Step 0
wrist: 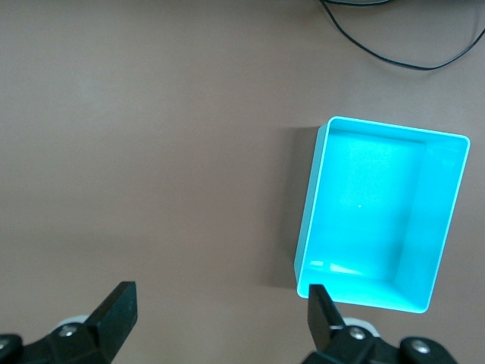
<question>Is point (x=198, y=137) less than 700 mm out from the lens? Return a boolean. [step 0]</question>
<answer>True</answer>
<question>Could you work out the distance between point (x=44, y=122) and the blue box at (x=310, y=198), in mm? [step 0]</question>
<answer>542 mm.</answer>
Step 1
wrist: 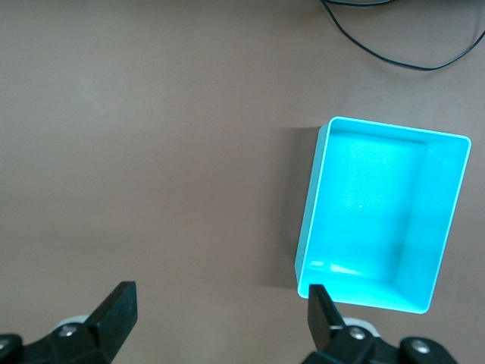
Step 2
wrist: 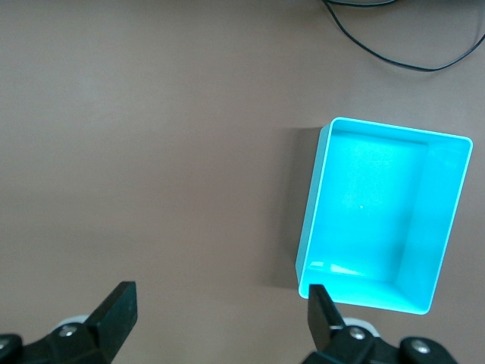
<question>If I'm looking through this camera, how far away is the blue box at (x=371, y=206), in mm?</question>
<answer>594 mm.</answer>
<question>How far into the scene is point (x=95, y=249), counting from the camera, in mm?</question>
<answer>614 mm.</answer>
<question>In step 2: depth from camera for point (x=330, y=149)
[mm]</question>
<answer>580 mm.</answer>
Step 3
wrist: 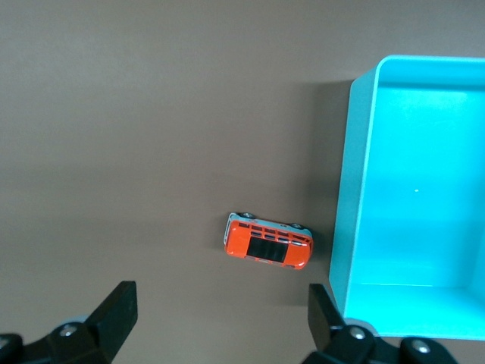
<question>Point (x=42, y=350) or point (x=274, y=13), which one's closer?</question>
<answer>Point (x=42, y=350).</answer>
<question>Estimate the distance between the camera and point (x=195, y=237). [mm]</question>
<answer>435 mm.</answer>
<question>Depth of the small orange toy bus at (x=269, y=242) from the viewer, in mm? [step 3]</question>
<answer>379 mm.</answer>
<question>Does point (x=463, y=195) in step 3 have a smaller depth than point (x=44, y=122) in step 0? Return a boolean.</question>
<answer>True</answer>
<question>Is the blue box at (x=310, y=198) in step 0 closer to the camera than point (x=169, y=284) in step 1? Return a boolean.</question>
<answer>True</answer>
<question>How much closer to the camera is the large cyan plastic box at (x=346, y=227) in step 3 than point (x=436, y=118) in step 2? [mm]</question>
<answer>203 mm.</answer>
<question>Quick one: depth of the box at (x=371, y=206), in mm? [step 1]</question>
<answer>594 mm.</answer>
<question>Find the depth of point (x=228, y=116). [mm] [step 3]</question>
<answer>396 mm.</answer>
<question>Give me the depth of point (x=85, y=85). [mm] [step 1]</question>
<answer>568 mm.</answer>
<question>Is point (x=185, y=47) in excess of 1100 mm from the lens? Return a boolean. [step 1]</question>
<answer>False</answer>
